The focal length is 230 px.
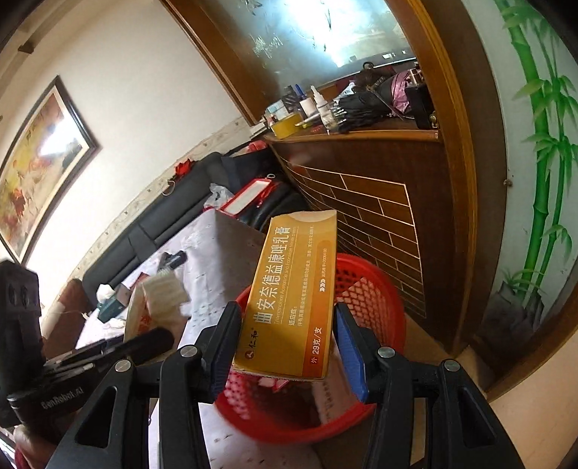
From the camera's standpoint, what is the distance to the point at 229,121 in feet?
5.362

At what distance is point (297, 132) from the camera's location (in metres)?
0.650

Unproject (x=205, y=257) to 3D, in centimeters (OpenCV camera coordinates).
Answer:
(-19.3, 5.1, 50.8)

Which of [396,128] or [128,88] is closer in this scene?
[396,128]

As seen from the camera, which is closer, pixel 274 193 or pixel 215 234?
pixel 215 234

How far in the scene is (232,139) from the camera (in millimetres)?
1690

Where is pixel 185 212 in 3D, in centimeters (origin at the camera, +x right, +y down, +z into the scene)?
(-74.1, -16.4, 154.1)

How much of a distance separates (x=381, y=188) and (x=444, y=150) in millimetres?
209

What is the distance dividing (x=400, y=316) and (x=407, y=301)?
0.660m

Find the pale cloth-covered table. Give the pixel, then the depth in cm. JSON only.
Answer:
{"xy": [214, 266], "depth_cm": 45.6}

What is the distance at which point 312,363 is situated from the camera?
93 millimetres

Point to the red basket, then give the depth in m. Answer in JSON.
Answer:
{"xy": [376, 299], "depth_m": 0.208}

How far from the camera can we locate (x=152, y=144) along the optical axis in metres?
1.501

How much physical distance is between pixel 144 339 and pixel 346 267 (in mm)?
204

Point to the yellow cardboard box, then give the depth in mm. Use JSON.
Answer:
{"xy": [292, 295], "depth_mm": 117}

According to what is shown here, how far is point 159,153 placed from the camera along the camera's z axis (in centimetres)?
155.4

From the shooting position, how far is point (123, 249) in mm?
1493

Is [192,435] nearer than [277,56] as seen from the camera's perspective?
Yes

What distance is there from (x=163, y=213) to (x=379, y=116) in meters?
1.583

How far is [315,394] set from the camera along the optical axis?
222 mm
